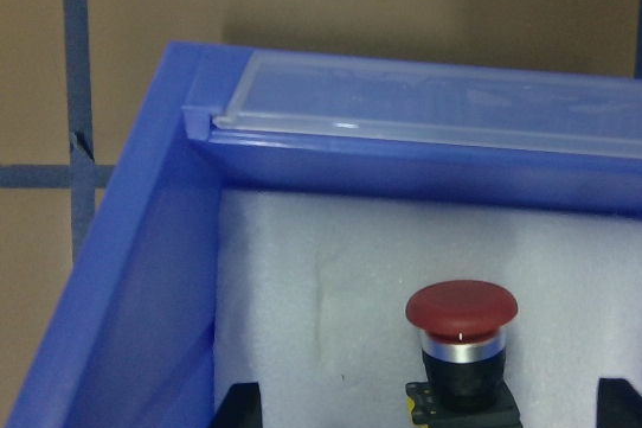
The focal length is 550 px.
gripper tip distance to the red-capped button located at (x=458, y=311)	3.1 centimetres
